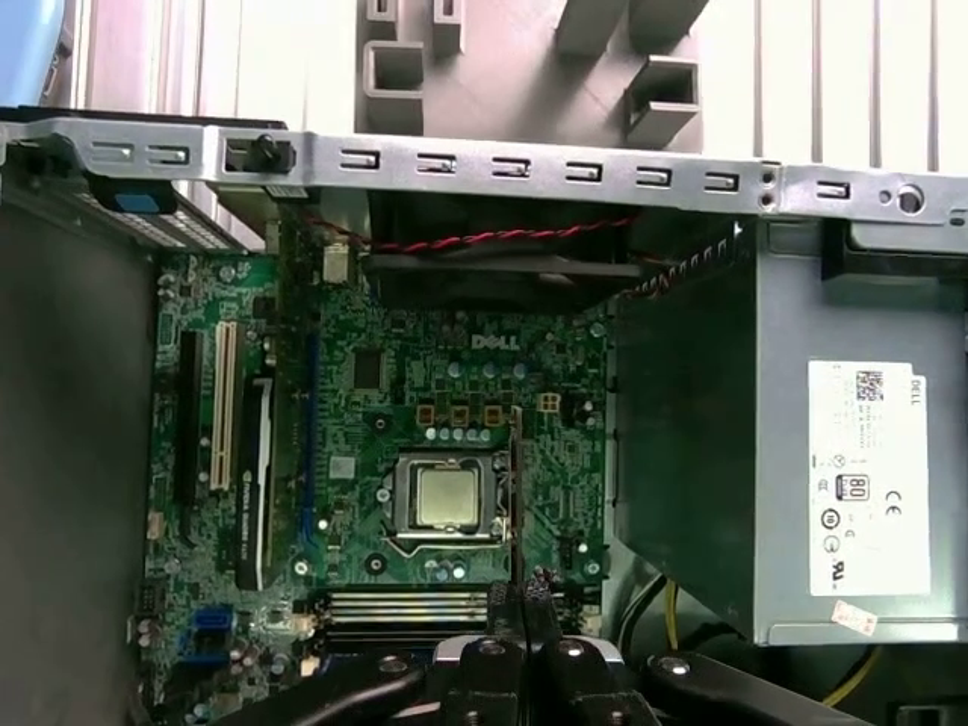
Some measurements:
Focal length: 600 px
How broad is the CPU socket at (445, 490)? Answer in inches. ~2.3 in
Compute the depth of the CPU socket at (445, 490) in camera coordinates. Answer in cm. ~32.1 cm
